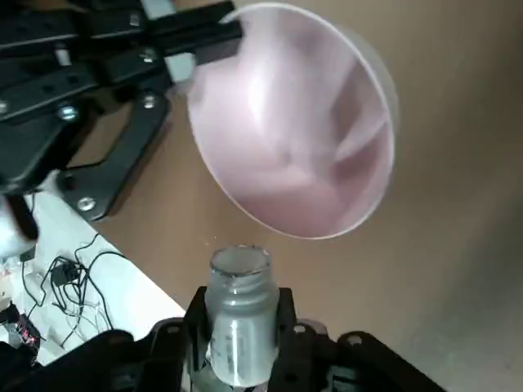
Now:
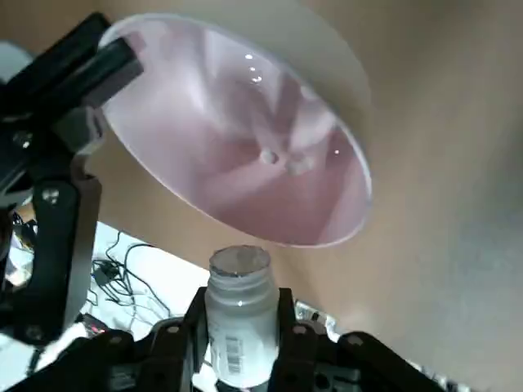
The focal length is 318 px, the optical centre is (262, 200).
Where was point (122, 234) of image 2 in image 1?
[99, 237]
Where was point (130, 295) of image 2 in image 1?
[80, 304]
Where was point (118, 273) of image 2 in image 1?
[77, 277]
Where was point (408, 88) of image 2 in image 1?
[399, 166]
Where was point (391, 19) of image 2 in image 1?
[397, 106]
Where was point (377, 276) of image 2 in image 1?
hidden
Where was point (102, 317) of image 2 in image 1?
[39, 323]
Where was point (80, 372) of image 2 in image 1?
on the gripper
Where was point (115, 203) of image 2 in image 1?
hidden
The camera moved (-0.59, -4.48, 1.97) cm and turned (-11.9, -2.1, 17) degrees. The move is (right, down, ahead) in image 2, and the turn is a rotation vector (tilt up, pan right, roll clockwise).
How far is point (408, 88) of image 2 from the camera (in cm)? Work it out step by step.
In image 1: (399, 166)
Lens distortion: small
With the camera's turn undone = (399, 166) rotated by (11.9, 2.1, -17) degrees = (394, 52)
Shift in y = 52 - 88 = -36 px
Pixels from centre = 52 - 200 = -148 px
Depth = (focal length * move down - pixels from centre * move ahead) / shift = (318 * (-4.48) - (-148) * 1.97) / (-36) = (-1424.64 - (-291.56)) / (-36) = -1133.08 / (-36) = 31.5 cm
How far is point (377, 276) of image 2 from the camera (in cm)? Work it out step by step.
In image 1: hidden, so can't triangulate
Estimated depth: about 47.4 cm
